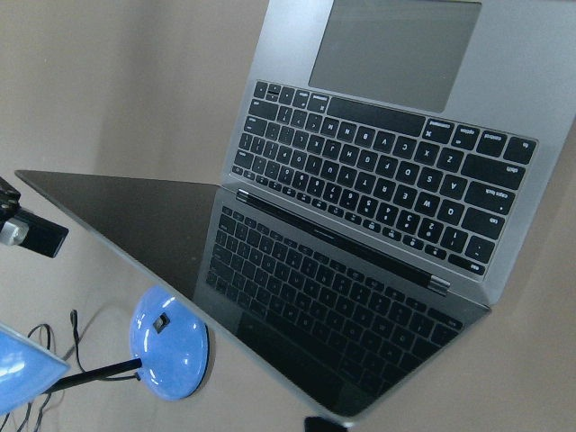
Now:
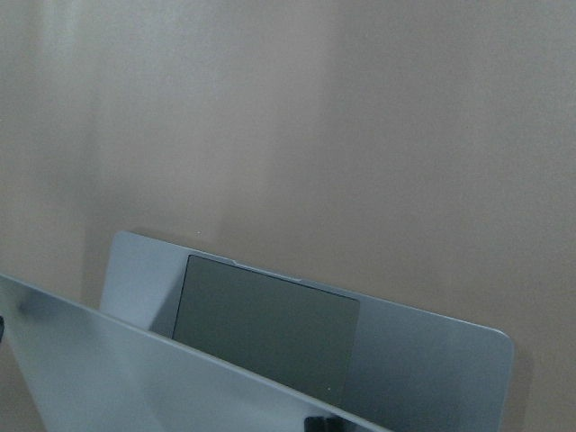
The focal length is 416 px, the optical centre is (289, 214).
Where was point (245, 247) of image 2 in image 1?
out of view
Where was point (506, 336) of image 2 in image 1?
out of view
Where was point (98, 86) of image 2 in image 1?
out of view
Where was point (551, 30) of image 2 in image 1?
out of view
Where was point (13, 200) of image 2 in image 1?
out of view
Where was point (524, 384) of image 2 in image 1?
out of view
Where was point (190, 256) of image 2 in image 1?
out of view
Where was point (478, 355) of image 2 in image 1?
out of view
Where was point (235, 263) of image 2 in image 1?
out of view
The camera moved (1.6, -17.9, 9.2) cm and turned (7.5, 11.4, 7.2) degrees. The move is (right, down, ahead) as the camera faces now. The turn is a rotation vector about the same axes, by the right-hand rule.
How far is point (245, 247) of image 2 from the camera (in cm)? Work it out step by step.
In image 1: out of view, so can't triangulate
Depth by eye ≈ 30.4 cm
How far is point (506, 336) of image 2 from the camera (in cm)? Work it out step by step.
In image 1: out of view, so can't triangulate
Depth by eye ≈ 21.9 cm
